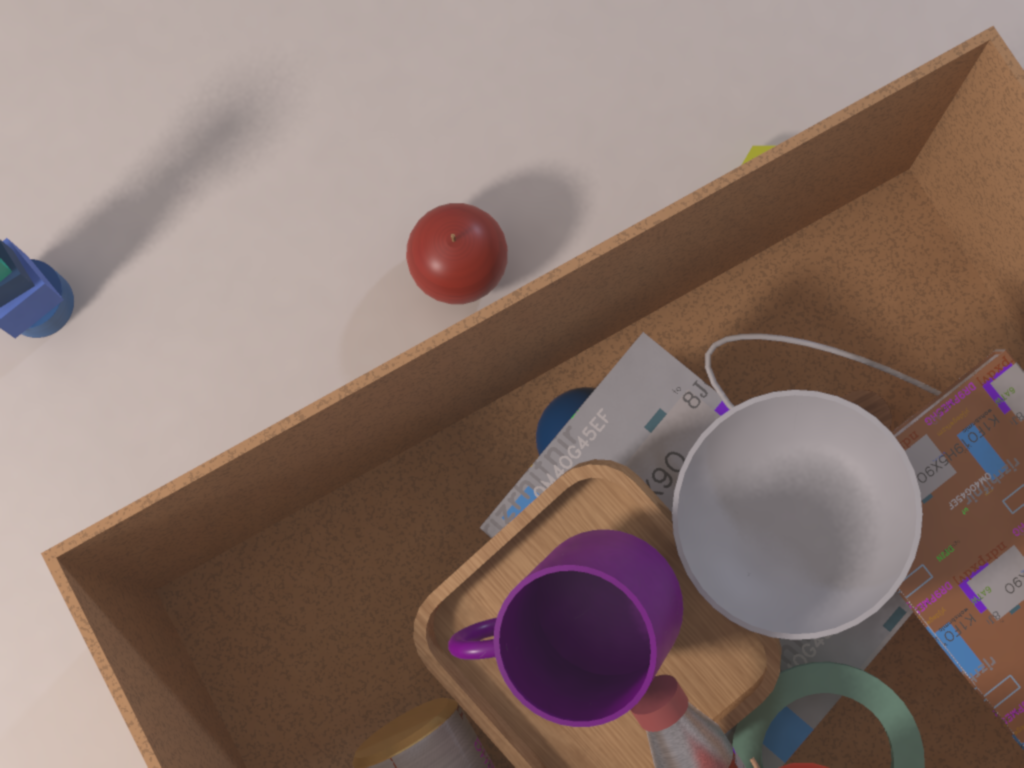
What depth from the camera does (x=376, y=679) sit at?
3.493 feet

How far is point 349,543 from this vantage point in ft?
3.555

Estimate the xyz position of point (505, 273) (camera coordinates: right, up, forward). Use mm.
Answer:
(-4, 76, 1121)

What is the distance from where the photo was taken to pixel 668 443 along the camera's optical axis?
3.300 feet

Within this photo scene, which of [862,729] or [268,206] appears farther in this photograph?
[268,206]

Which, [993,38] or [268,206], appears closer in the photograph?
[993,38]

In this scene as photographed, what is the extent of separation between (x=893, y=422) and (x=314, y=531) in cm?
39.4

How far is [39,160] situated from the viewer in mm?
1149

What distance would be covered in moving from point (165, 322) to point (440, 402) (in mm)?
227

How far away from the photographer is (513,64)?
115.3 cm

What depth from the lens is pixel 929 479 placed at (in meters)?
0.940

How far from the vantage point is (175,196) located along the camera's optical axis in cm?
114.0

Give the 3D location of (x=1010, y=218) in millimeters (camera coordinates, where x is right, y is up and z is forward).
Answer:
(310, 103, 1012)

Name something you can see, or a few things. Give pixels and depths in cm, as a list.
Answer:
- bowl [797,514]: 93.2 cm

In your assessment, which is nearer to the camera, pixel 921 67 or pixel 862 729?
pixel 921 67

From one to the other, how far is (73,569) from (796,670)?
0.418m

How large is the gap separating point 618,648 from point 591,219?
1.096 feet

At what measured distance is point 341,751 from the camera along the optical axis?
105.6 cm
